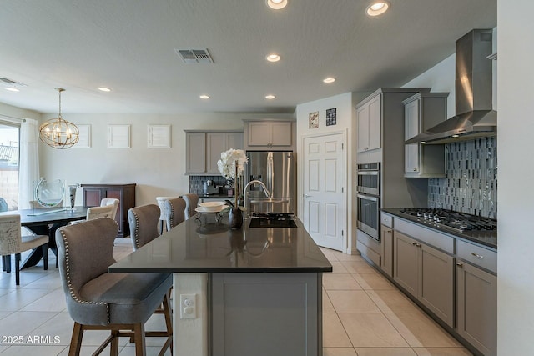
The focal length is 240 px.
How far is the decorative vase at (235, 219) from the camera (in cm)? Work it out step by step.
Opposite edges: (236, 207), (236, 229)
True size ≈ 17.4 cm
Size in the image = 229 − 207 = 22 px
Distance = focal length × true size / size in the image = 240 × 17.4 / 22 = 189.8 cm
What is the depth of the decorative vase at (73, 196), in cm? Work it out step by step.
Opposite edges: (73, 184), (73, 208)
True size ≈ 37.0 cm
Size in the image = 208 − 184 = 24 px
Distance = focal length × true size / size in the image = 240 × 37.0 / 24 = 370.0 cm
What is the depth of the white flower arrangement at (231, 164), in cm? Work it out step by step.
Opposite edges: (217, 162), (247, 162)
True size ≈ 24.5 cm
Size in the image = 247 − 217 = 30 px
Distance = focal length × true size / size in the image = 240 × 24.5 / 30 = 196.0 cm
